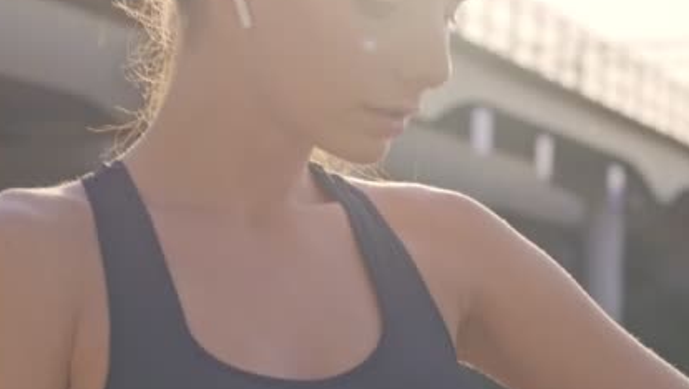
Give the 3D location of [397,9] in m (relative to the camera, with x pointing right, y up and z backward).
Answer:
(0.06, 0.21, -2.05)

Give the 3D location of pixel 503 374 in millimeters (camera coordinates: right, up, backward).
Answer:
(209, -237, -2419)

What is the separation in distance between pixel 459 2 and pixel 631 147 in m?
47.4

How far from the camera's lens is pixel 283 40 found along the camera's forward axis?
207 cm

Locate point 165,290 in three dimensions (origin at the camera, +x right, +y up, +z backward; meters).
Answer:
(-0.20, -0.10, -2.01)

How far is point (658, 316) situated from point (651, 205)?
14.5ft

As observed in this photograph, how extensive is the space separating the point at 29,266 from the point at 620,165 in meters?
50.1

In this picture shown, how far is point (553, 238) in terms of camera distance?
195 feet

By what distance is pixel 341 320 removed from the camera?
2161mm

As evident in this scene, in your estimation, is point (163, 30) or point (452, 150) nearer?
point (163, 30)

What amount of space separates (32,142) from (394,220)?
3697 centimetres

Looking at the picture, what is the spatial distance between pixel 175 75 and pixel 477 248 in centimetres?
45

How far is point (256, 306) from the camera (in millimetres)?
2112

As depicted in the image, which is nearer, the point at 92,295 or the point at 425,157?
the point at 92,295

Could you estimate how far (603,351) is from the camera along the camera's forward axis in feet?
7.70

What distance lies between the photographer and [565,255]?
61982mm

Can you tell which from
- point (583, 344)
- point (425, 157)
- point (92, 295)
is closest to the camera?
point (92, 295)

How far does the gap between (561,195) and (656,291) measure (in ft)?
20.6

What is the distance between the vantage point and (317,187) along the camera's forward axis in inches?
93.2

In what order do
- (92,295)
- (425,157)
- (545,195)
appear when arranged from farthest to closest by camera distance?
(545,195) > (425,157) > (92,295)

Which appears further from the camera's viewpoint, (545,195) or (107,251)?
(545,195)

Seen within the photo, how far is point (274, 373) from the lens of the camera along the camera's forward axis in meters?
2.04

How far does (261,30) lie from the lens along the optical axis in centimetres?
209
